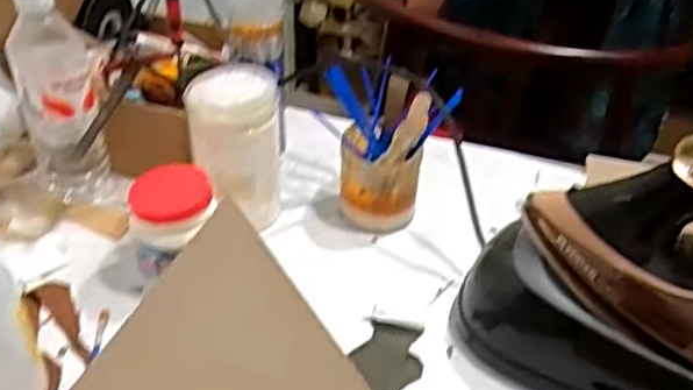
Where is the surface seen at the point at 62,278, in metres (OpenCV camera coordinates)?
(-0.264, 0.078, 0.698)

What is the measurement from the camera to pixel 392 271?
2.363ft

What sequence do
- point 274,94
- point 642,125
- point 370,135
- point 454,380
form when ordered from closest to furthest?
point 454,380 → point 274,94 → point 370,135 → point 642,125

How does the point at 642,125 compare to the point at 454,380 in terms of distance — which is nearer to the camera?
the point at 454,380

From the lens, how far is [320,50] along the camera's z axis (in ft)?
6.61

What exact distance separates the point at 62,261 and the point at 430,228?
36.3 centimetres

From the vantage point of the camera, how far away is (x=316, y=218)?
0.77 metres

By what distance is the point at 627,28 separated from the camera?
1.15 m

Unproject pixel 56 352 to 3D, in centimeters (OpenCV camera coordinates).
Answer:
(-24.4, 13.2, 63.2)

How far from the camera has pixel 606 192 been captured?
0.56 m

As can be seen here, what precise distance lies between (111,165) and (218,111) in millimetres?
185

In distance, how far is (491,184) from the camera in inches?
32.84

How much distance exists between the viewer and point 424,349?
640 millimetres

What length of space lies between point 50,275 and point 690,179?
558 millimetres

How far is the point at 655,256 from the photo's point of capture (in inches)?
21.90

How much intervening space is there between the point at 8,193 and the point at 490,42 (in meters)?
0.75

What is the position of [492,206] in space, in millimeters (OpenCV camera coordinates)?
(166, 13, 829)

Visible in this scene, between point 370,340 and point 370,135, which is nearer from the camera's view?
point 370,340

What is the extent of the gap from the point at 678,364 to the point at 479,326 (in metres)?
0.16

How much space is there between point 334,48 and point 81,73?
1.30m

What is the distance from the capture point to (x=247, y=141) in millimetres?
685

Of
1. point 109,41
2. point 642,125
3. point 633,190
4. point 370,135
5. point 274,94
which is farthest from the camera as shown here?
point 642,125
